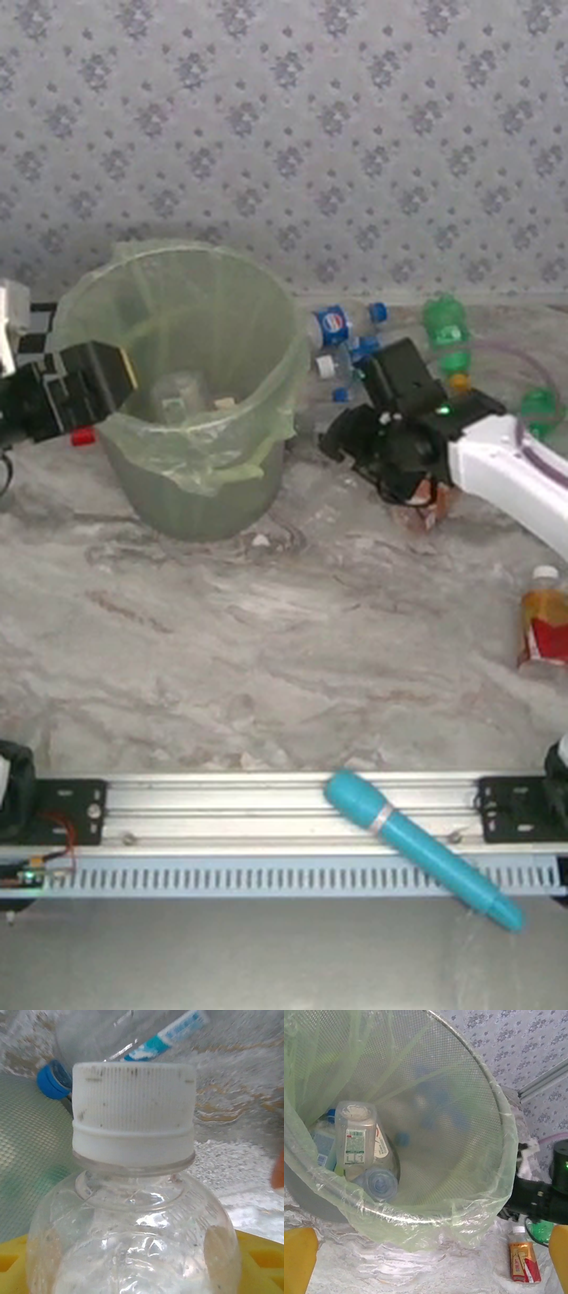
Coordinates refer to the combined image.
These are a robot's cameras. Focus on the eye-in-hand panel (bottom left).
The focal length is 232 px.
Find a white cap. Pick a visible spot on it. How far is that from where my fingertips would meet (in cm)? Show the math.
Where the fingertips would meet: at (132, 1239), depth: about 9.3 cm
White cap: at (133, 1122), depth: about 6.9 cm
Ahead = object depth - fingertip depth = 6.9 - 9.3 = -2.4 cm
Right of the fingertips: about 0.0 cm
Down from the fingertips: about -4.4 cm
Straight-line distance = sqrt(ahead^2 + right^2 + down^2) = sqrt((-2.4)^2 + 0.0^2 + (-4.4)^2) = 5.0 cm
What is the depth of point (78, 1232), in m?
0.071
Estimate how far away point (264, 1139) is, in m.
0.165
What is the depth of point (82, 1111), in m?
0.074
